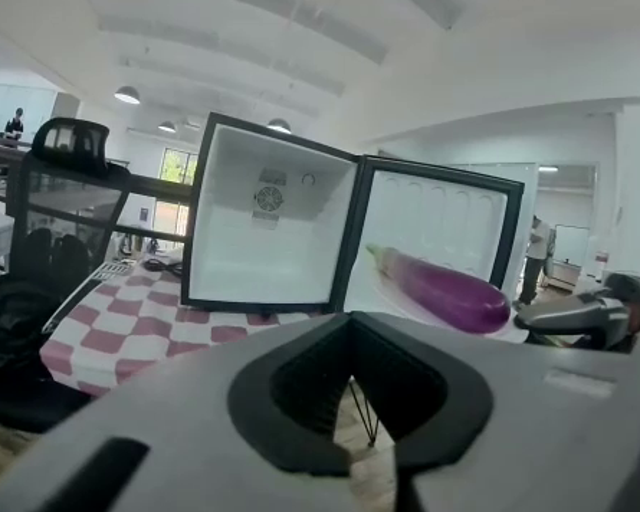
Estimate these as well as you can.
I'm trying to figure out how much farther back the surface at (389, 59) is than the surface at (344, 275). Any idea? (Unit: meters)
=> 1.93
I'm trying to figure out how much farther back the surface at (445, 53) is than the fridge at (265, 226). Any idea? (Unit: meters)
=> 0.90
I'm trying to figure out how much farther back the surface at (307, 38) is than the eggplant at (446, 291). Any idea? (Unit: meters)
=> 2.15
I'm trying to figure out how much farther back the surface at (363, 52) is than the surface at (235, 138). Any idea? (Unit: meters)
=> 2.05
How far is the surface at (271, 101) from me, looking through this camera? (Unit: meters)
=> 4.17
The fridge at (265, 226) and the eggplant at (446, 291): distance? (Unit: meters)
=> 0.66
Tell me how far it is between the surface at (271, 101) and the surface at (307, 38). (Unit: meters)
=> 2.08
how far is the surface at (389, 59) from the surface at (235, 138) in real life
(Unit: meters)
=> 3.79
